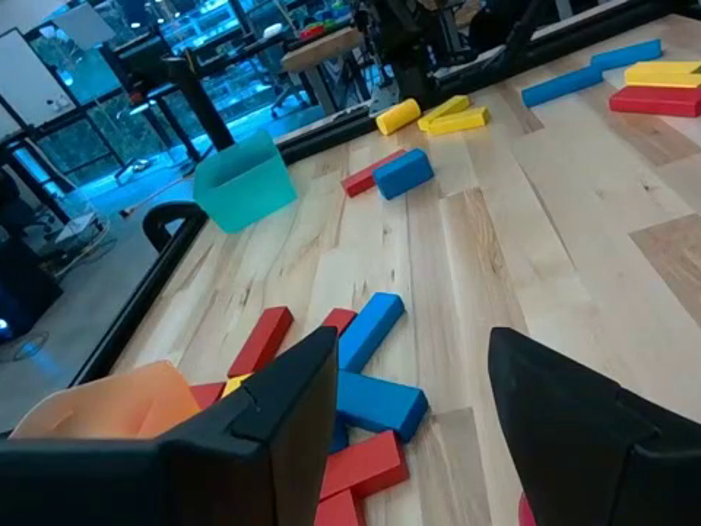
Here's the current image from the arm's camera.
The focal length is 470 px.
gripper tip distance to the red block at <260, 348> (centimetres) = 29.6
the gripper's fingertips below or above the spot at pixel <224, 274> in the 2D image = below
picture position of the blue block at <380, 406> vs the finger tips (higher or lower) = lower
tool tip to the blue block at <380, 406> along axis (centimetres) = 14.3
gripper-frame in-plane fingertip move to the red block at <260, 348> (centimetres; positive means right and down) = -10.3, 13.7
